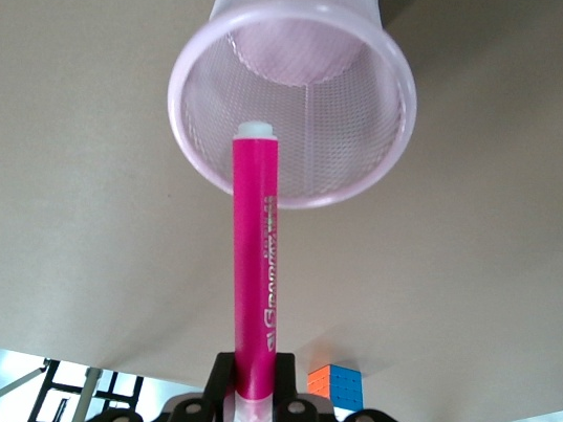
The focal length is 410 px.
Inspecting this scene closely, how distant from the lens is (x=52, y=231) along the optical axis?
0.363 metres

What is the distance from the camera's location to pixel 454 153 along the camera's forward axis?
0.278m

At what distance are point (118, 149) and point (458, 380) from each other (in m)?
0.605

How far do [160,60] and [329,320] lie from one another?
1.158 feet

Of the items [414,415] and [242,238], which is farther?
[414,415]

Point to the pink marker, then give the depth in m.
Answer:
[255, 260], 0.130 m

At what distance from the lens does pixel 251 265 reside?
0.428 feet

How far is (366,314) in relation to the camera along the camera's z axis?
1.527 feet

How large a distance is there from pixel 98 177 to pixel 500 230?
327mm

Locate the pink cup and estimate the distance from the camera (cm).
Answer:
(293,114), 21.5 cm

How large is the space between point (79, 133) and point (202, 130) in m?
0.152

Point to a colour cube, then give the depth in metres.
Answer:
(334,384), 0.581 metres

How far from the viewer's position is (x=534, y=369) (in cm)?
57.4

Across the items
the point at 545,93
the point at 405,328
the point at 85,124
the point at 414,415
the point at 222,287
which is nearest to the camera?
the point at 545,93

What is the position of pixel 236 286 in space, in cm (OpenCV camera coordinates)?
(-1.5, 2.6, 13.7)

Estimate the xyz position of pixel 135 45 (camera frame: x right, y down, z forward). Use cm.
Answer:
(-8.1, -9.2, 22.6)

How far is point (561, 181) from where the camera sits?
0.293m

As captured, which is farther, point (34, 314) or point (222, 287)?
point (34, 314)

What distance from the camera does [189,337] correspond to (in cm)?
53.4

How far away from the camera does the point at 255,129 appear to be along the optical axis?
4.84 inches
